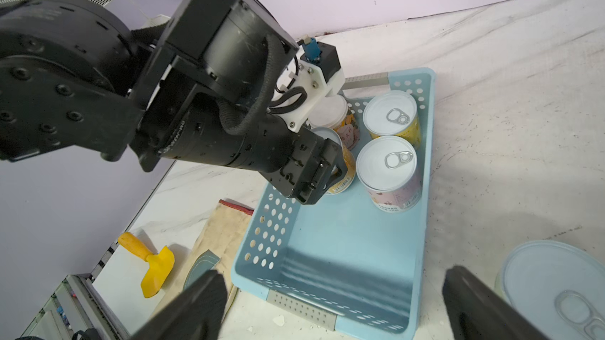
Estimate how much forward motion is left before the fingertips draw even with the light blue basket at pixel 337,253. About 0.166 m.
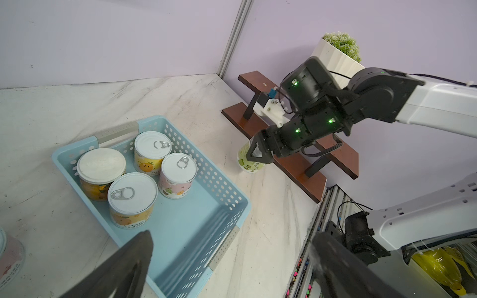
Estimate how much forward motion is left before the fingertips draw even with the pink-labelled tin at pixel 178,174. About 0.225 m.
